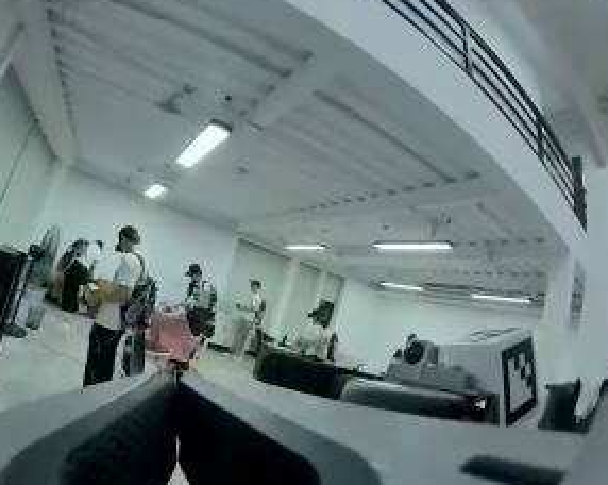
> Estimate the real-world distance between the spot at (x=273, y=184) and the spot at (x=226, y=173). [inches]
approx. 25in
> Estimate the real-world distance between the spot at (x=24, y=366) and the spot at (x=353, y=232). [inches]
approx. 183in
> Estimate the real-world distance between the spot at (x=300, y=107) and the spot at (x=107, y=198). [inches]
approx. 137in
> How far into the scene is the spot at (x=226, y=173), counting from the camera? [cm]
approx. 417cm
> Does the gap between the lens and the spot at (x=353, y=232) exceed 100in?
yes
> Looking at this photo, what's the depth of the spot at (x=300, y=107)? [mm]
approx. 2497mm
